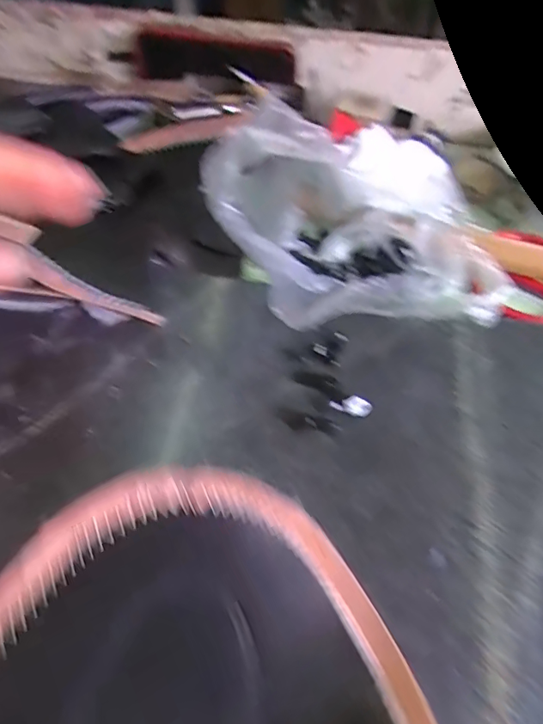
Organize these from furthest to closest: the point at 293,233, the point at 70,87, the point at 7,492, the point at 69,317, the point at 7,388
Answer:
1. the point at 70,87
2. the point at 293,233
3. the point at 69,317
4. the point at 7,388
5. the point at 7,492

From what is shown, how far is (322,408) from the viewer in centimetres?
29.6

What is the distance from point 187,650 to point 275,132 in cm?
23.4

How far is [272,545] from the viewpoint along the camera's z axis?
0.747ft

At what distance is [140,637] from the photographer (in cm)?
21.1

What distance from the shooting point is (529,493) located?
0.885 ft

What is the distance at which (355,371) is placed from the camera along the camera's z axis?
311 mm

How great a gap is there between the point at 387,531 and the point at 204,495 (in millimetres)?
101

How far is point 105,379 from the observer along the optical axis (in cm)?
30.2

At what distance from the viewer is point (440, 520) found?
26.1 cm

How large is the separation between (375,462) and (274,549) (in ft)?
0.275

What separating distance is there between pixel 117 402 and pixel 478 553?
221mm

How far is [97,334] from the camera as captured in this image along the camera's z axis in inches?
12.59

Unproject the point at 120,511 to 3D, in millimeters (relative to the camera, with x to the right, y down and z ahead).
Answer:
(-71, 70, 226)

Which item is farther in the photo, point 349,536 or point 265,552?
point 349,536

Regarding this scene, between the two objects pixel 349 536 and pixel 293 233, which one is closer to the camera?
pixel 349 536

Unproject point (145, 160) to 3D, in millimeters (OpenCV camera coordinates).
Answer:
(-111, -178, 423)

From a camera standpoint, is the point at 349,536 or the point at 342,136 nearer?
the point at 349,536

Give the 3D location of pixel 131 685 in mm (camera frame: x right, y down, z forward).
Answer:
(-59, 137, 202)

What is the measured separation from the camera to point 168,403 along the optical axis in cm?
29.7

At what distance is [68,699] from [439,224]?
369mm

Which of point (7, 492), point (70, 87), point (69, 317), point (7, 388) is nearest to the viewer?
point (7, 492)

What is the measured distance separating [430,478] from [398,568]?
0.055m
